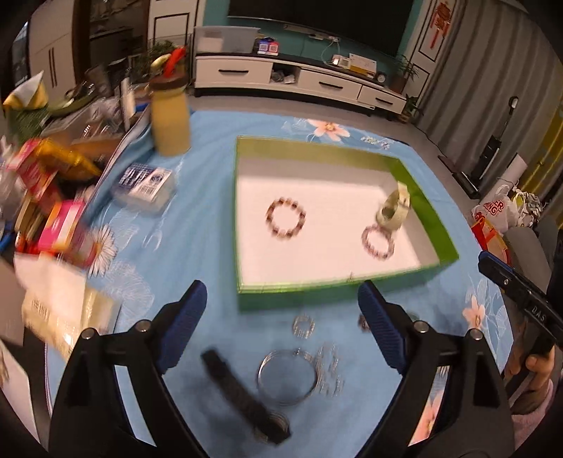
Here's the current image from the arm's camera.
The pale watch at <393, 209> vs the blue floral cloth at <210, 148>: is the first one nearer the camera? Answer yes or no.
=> Yes
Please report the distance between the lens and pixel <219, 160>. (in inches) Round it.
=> I'd say 13 in.
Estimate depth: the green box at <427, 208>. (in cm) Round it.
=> Depth: 27 cm.
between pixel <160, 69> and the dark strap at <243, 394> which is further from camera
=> That's pixel <160, 69>.
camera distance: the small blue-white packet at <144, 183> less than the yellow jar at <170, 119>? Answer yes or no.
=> Yes
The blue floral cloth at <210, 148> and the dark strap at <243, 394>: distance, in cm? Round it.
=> My estimate is 37 cm.
